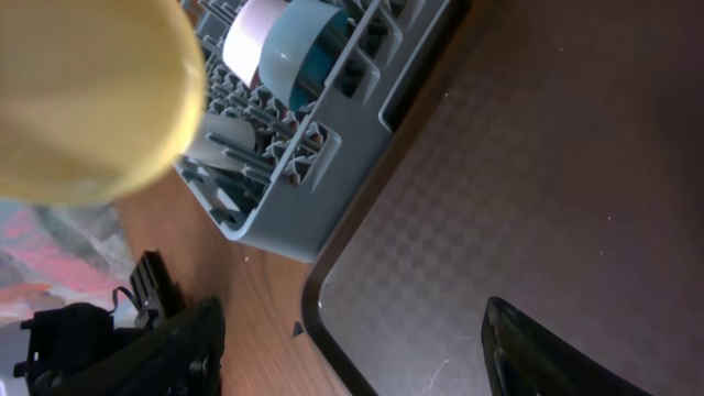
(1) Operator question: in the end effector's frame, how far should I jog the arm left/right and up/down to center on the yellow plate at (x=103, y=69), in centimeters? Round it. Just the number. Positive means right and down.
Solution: [-16, -5]
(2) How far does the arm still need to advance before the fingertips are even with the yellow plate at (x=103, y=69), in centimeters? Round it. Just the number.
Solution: 17
